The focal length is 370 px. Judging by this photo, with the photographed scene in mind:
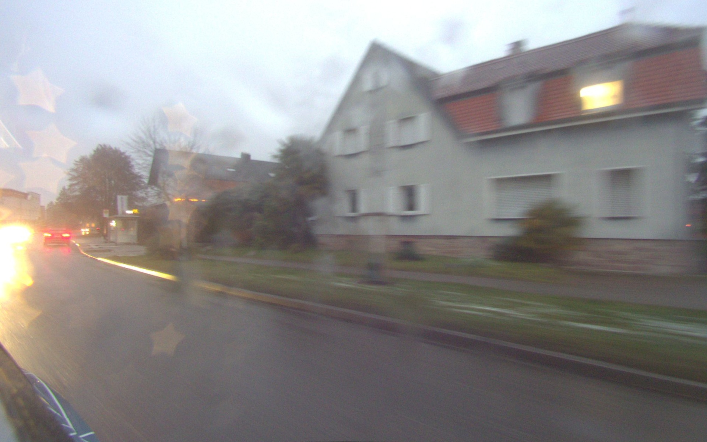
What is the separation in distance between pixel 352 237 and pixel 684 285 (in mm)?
11605

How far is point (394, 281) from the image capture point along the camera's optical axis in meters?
9.41

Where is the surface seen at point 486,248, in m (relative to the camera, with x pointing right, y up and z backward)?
(5.06, -1.00, -13.35)

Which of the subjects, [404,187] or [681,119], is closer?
[681,119]

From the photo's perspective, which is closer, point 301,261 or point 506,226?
point 506,226

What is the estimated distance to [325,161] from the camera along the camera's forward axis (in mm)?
18035

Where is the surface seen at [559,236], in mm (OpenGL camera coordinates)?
(6387, -489, -11105)

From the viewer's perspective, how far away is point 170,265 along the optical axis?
1404 centimetres

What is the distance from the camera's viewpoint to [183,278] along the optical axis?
10.8 metres

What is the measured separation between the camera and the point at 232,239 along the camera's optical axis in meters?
24.4

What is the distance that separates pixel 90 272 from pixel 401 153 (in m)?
12.8

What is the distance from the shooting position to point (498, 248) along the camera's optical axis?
1269 centimetres

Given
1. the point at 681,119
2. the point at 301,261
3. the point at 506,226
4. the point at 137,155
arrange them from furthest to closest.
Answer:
1. the point at 137,155
2. the point at 301,261
3. the point at 506,226
4. the point at 681,119

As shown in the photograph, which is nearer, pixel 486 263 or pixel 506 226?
pixel 486 263

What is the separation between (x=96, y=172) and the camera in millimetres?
63359

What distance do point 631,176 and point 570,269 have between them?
10.6ft

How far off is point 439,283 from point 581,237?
5.42m

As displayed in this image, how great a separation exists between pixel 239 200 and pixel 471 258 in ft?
46.4

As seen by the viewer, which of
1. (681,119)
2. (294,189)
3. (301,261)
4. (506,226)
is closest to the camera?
(681,119)

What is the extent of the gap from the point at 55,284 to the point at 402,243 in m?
11.9

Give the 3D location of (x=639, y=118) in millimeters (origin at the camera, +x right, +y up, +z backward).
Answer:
(8415, 2851, -10604)

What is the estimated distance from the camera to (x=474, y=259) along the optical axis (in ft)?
38.1

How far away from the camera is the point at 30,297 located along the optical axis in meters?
8.28
